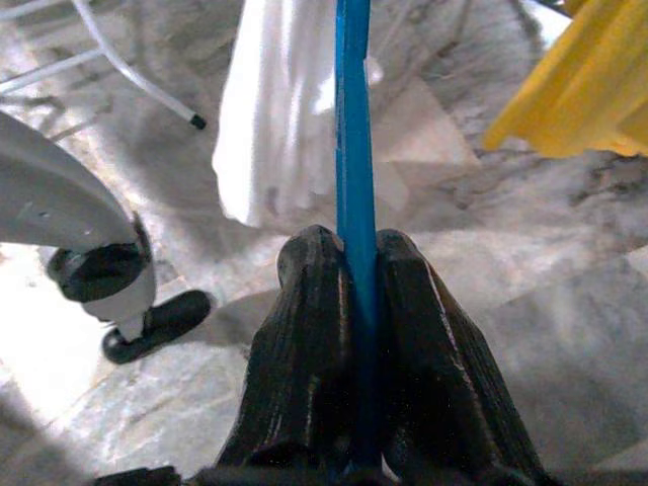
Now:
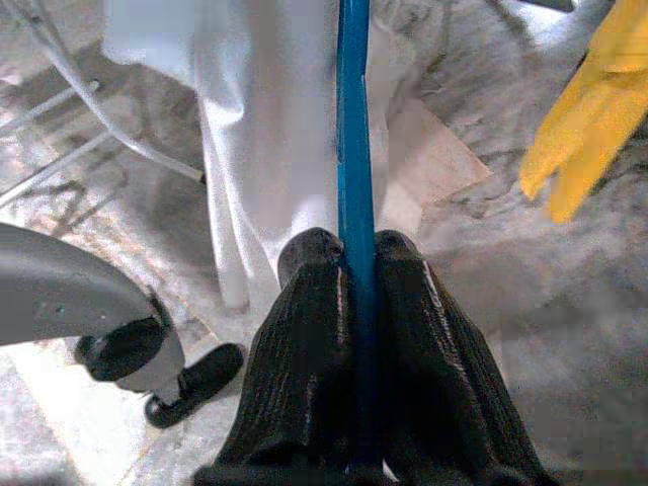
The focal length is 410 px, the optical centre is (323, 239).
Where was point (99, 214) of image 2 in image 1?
[77, 136]
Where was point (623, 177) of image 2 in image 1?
[602, 194]
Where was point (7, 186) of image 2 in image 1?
out of view
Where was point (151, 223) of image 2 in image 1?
[132, 155]
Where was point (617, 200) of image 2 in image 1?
[592, 215]
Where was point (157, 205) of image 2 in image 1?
[141, 138]
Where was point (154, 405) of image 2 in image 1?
[113, 339]
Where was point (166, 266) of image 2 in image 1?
[143, 203]
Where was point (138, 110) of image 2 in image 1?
[132, 34]
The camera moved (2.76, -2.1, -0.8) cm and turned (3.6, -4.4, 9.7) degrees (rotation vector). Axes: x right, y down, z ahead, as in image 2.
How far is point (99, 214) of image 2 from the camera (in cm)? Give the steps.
Match in image 1: (77, 136)
Lens distortion: small
Without the rotation = (77, 136) rotated by (-3.6, 4.4, -9.7) degrees = (109, 204)
Disparity in x = 109 − 99 = 10 px
Pixels from centre = 109 − 323 = -214 px
Depth = (focal length × move right − pixels from centre × move ahead) ÷ disparity = (410 × 2.76 − (-214) × (-0.8)) ÷ 10 = (1131.6 − 171.2) ÷ 10 = 960.4 ÷ 10 = 96.0 cm
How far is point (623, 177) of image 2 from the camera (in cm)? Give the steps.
Match in image 1: (602, 194)
Lens distortion: small
Without the rotation = (602, 194) rotated by (-3.6, 4.4, -9.7) degrees = (638, 167)
Disparity in x = 638 − 623 = 15 px
Pixels from centre = 638 − 323 = 315 px
Depth = (focal length × move right − pixels from centre × move ahead) ÷ disparity = (410 × 2.76 − 315 × (-0.8)) ÷ 15 = (1131.6 − (-252)) ÷ 15 = 1383.6 ÷ 15 = 92.2 cm
